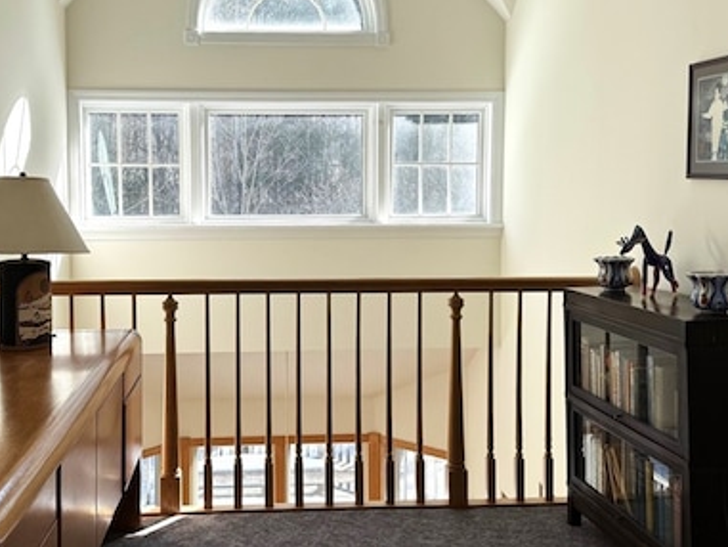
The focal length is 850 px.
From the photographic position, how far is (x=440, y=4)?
16.5ft

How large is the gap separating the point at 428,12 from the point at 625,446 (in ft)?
10.3

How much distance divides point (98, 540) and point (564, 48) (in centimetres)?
316

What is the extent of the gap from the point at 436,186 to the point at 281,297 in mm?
1181

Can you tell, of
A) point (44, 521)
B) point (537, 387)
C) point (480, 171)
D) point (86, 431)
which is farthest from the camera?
point (480, 171)

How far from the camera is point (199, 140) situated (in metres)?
4.99

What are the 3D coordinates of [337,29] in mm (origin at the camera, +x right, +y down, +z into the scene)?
(-161, -1454, 5027)

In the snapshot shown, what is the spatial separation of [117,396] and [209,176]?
9.20ft

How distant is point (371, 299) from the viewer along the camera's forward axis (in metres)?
5.22

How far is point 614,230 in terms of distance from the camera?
12.0 feet

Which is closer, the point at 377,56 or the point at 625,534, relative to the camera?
the point at 625,534

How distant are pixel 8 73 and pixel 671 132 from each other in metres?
2.65

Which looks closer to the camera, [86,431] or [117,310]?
[86,431]

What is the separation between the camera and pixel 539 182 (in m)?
4.62

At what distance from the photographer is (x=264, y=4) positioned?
495cm

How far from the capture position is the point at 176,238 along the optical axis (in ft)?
16.3

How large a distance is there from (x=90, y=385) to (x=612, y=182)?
7.99ft

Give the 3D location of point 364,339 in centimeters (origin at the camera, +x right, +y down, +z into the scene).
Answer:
(-1, 41, 538)

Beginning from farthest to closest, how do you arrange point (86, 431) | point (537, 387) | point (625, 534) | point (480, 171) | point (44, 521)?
1. point (480, 171)
2. point (537, 387)
3. point (625, 534)
4. point (86, 431)
5. point (44, 521)

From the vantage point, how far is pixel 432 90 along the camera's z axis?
16.7ft

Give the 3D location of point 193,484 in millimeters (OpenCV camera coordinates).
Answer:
(-1258, 1556, 6251)

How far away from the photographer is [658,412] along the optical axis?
8.14ft
